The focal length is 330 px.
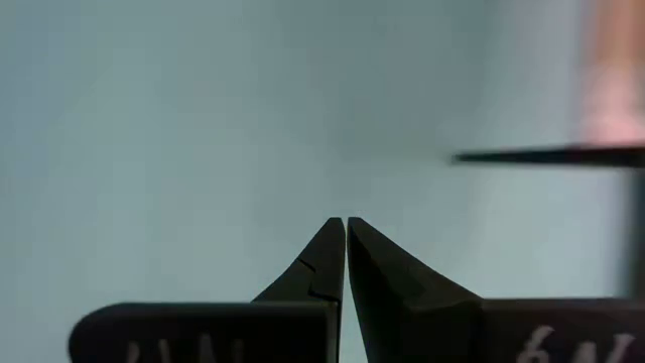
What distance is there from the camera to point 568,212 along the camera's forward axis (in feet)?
1.11

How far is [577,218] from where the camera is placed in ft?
1.11

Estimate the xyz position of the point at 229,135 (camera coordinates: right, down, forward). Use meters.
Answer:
(-0.083, -0.042, 0.298)

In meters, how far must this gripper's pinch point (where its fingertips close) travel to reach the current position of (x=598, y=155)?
0.15

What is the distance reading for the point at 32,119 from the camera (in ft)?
0.92

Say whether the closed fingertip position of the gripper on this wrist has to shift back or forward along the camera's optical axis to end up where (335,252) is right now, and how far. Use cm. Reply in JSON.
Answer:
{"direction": "back", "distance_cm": 2.9}

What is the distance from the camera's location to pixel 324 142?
0.31 metres

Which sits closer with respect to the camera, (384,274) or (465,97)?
(384,274)

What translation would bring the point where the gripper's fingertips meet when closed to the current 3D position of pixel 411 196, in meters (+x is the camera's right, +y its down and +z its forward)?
(0.078, -0.005, 0.210)

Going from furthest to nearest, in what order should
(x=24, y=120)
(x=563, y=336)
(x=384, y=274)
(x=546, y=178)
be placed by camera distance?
1. (x=546, y=178)
2. (x=24, y=120)
3. (x=384, y=274)
4. (x=563, y=336)

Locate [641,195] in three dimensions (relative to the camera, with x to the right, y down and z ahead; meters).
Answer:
(0.338, 0.014, 0.343)

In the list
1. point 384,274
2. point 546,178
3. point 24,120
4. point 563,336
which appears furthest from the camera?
point 546,178

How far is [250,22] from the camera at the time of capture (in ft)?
0.96

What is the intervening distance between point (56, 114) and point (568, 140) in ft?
1.59

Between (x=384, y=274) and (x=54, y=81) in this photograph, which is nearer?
(x=384, y=274)

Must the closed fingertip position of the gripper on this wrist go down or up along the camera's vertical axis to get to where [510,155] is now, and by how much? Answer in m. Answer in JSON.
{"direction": "up", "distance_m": 0.038}

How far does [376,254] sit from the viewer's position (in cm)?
7.9

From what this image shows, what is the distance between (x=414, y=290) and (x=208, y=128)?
27.0 centimetres

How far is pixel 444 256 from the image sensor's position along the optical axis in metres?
0.33

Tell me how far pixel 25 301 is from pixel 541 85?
0.52 meters

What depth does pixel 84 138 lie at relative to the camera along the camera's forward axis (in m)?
0.28

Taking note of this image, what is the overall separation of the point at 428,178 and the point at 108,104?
0.30 meters

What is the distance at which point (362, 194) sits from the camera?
314mm

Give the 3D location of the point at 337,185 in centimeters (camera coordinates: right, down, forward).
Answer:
(1.5, 0.3, 31.1)

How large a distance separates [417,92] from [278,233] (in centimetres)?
18.8

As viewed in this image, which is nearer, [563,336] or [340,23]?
[563,336]
